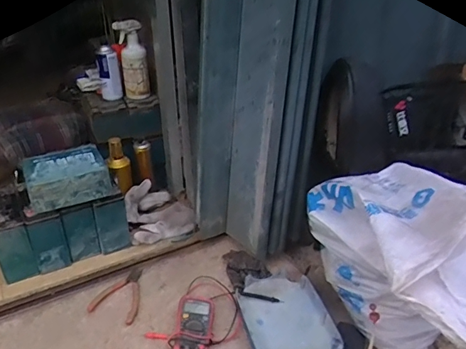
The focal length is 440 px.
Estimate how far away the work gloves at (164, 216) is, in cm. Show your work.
Edges: (126, 212), (194, 213)
Real size parallel to the image plane ≈ 18.8 cm
Apparent size = sqrt((194 - 126)^2 + (213 - 212)^2) = 68 px
Distance from the camera = focal length * real size / apparent size = 440 * 18.8 / 68 = 121.6 cm
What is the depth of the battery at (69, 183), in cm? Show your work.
Edges: (26, 187), (108, 167)
Real size parallel to the image plane ≈ 20.1 cm
Apparent size = sqrt((108 - 26)^2 + (187 - 167)^2) = 84 px
Distance from the camera = focal length * real size / apparent size = 440 * 20.1 / 84 = 105.3 cm
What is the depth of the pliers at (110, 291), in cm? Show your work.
Edges: (131, 270), (131, 324)
Real size parallel to the image plane ≈ 12.4 cm
Apparent size = 324 - 270 = 54 px
Distance from the camera = focal length * real size / apparent size = 440 * 12.4 / 54 = 101.0 cm
